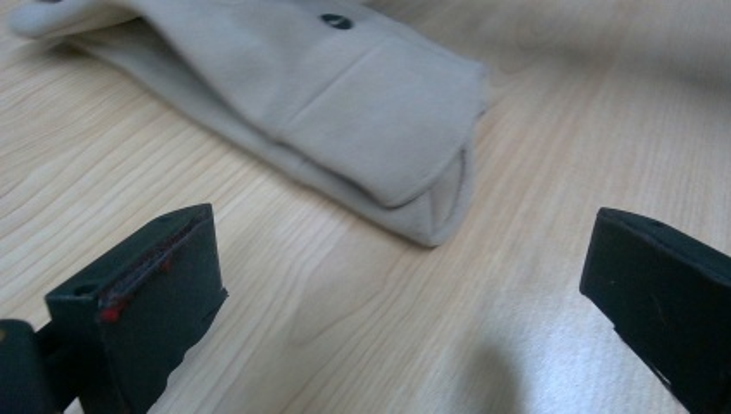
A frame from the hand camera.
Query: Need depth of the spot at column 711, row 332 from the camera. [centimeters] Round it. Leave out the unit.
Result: 6
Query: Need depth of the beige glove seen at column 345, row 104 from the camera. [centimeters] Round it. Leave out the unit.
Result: 15
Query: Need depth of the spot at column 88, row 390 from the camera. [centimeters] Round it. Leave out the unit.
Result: 6
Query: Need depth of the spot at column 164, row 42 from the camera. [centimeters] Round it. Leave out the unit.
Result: 19
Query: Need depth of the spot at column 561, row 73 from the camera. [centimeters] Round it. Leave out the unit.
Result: 21
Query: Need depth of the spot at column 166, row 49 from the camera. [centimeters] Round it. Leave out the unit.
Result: 19
